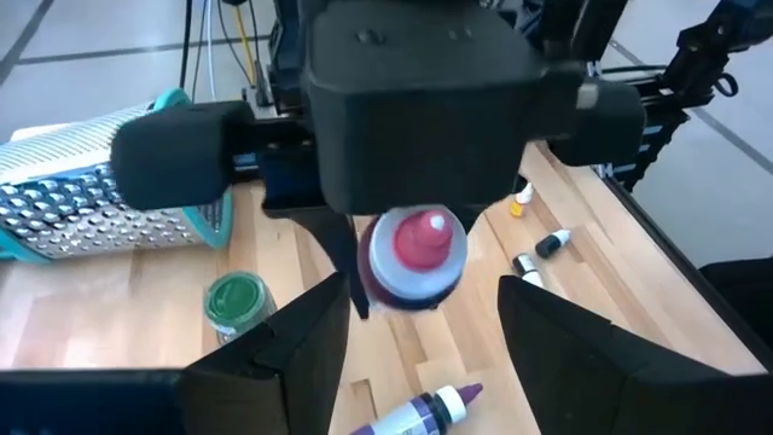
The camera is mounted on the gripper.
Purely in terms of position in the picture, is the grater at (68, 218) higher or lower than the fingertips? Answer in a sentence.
In the picture, the grater at (68, 218) appears higher than the fingertips.
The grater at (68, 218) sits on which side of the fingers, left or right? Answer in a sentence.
To grasp the grater at (68, 218), the jaws have to slide left.
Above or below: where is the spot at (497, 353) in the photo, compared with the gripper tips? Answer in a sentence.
The spot at (497, 353) appears below the gripper tips in the photo.
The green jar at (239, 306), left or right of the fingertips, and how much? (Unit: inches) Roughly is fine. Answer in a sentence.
The TCP must translate sideways to align with the green jar at (239, 306), by 5 inches left.
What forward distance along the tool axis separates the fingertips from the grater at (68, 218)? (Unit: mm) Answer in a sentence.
In the pointing direction, the distance still to close between the jaws and the grater at (68, 218) is 239 millimetres.
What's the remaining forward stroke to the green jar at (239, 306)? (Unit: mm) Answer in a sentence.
The approach depth from the fingertips to the green jar at (239, 306) is about 143 millimetres.
